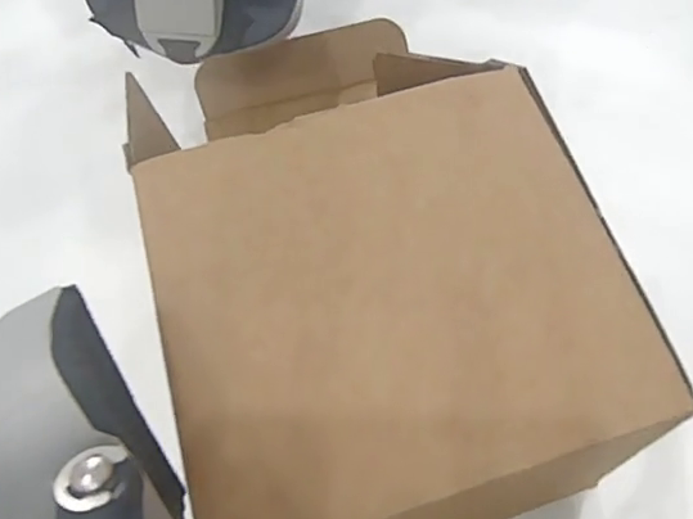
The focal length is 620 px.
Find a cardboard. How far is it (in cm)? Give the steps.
Pixel: (414, 342)
Endpoints: (164, 346), (613, 239)
Size in pixels = √((613 − 164)² + (346 − 239)²) = 462 px
Physical size ≈ 7.8 cm
Depth = focal length × physical size / size in pixels = 620 × 7.8 / 462 = 10.5 cm
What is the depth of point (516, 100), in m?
0.12
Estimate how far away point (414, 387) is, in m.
0.10
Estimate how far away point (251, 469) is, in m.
0.09
